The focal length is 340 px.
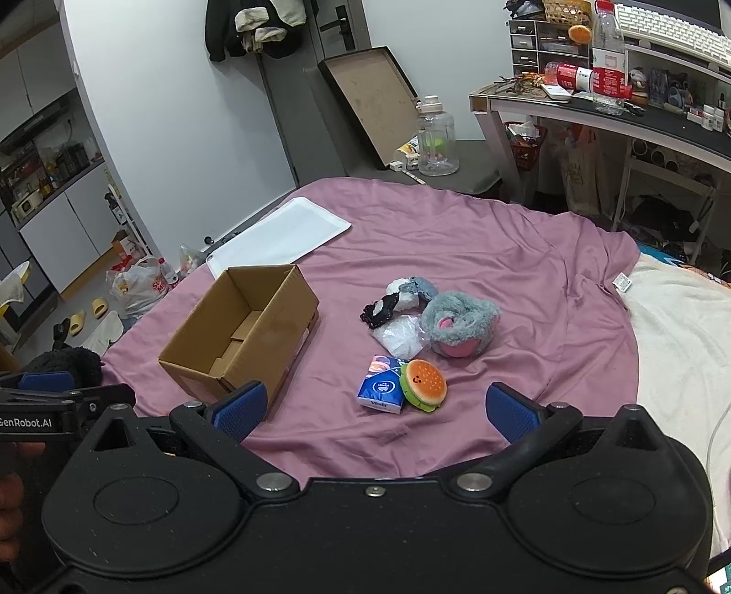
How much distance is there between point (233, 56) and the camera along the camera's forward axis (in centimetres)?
132.0

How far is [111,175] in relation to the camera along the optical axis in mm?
1198

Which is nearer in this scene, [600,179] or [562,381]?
[562,381]

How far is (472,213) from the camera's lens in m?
0.642

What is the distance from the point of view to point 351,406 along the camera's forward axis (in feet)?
1.320

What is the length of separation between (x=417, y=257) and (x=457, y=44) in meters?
0.886

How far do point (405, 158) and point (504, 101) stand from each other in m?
0.460

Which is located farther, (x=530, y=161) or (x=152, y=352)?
(x=530, y=161)

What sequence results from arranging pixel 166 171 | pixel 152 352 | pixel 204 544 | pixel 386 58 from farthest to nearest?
1. pixel 166 171
2. pixel 386 58
3. pixel 152 352
4. pixel 204 544

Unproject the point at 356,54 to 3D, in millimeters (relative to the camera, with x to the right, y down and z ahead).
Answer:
(-67, -855, 952)

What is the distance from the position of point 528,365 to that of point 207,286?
0.645m

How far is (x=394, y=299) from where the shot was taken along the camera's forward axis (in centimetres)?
46.8

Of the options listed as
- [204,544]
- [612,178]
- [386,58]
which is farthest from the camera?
[386,58]

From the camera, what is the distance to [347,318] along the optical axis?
1.697 feet

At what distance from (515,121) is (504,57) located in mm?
226

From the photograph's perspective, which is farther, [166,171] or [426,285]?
[166,171]

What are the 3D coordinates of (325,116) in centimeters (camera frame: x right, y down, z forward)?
(-15.2, -56.5, 92.8)

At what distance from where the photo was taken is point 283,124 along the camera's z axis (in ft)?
5.591

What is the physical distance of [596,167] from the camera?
2.432 feet

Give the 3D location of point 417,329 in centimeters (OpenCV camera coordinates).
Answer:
(5.4, 3.7, 43.8)

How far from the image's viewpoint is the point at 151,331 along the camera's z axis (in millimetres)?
624

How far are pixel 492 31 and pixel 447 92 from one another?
310 mm

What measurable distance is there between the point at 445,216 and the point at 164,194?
4.642 ft
